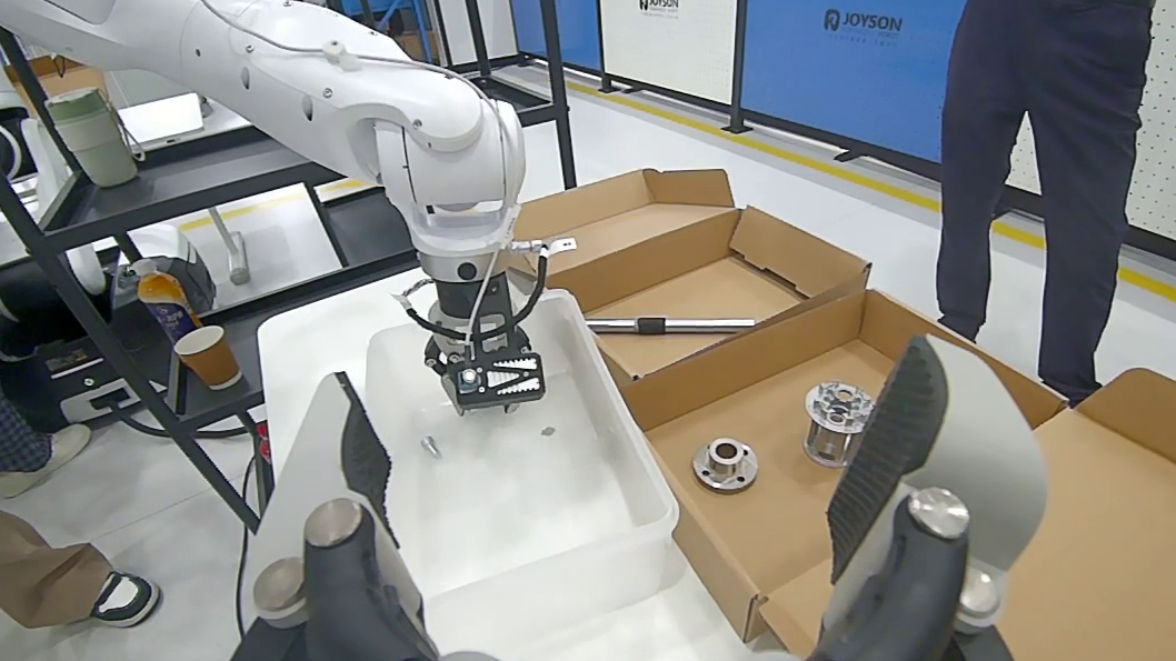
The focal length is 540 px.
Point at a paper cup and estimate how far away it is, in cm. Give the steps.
Position in the image: (202, 349)
Edges: (194, 330), (223, 387)
Apparent size = √((223 - 194)² + (387 - 330)²) = 64 px
Real size ≈ 11.1 cm
Distance from the camera = focal length × real size / apparent size = 540 × 11.1 / 64 = 93.7 cm
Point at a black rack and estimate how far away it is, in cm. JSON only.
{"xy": [228, 166], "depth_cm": 79.7}
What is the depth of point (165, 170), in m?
0.813
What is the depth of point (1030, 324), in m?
1.483
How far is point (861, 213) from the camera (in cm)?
211.5
